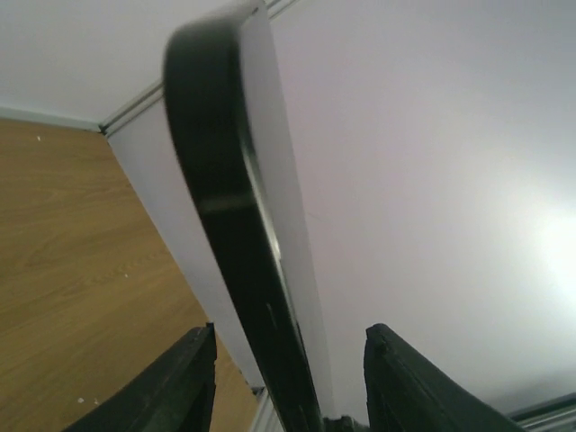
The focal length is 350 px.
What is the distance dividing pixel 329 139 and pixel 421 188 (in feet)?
0.702

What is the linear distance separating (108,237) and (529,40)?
851mm

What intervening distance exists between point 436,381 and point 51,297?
551 mm

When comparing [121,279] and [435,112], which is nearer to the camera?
[121,279]

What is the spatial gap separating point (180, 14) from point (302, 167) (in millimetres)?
362

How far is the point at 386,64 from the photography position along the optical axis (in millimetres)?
699

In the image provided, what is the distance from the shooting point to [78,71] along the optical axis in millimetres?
599

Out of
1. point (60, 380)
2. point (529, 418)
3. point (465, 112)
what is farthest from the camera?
point (529, 418)

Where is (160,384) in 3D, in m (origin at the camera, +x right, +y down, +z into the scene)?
(-0.023, 0.030, 0.063)

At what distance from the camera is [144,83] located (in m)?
0.750

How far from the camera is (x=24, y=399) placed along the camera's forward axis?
1.290 feet

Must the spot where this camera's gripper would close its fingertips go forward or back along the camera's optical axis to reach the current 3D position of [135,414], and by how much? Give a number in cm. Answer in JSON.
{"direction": "back", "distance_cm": 4.1}

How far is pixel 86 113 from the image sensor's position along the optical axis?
738mm

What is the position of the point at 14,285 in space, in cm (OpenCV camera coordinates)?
(-34.6, 8.4, 44.5)

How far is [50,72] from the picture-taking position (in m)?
0.565

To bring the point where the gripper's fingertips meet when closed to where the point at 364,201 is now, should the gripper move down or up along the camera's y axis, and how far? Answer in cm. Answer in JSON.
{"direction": "up", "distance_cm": 7.3}

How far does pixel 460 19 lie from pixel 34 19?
70.0 centimetres

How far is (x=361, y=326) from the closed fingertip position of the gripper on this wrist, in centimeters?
74.2

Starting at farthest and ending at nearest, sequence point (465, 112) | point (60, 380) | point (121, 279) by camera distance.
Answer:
point (465, 112)
point (121, 279)
point (60, 380)

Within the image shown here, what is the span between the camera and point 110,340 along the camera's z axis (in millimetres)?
530

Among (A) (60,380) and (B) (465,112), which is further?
(B) (465,112)

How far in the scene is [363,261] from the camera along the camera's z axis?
765 millimetres

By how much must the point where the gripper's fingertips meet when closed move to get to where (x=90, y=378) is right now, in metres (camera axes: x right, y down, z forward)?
(-0.266, 0.180, 0.377)

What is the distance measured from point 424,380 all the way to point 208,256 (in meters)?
0.799

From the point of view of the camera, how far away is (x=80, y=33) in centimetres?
52.1

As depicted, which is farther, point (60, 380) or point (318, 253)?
point (318, 253)

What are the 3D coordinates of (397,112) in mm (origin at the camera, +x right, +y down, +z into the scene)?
(222, -217, 707)
